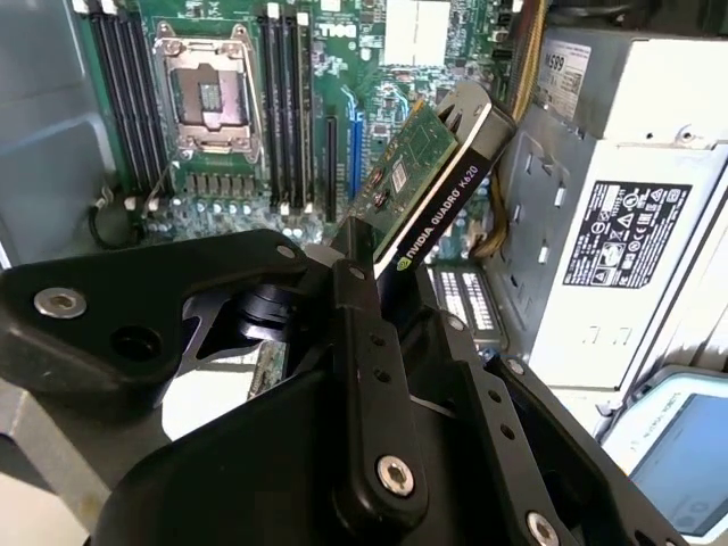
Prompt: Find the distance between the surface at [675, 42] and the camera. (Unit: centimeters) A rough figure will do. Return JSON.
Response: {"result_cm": 20}

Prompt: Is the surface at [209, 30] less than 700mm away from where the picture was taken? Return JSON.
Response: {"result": true}

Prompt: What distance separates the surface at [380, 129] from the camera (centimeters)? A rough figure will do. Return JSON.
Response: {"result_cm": 36}

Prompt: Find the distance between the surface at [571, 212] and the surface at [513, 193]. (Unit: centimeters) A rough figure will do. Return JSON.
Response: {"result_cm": 10}

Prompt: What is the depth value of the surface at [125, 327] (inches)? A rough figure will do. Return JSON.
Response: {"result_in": 3}

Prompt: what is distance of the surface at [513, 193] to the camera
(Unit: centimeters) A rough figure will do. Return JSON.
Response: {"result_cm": 35}

